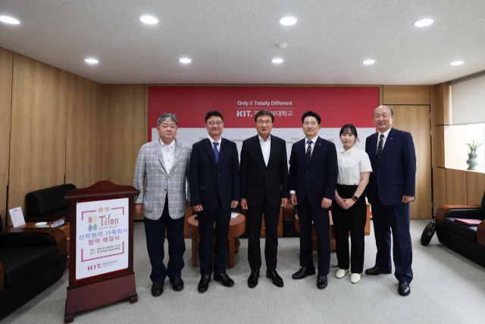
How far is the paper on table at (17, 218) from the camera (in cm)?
332.4
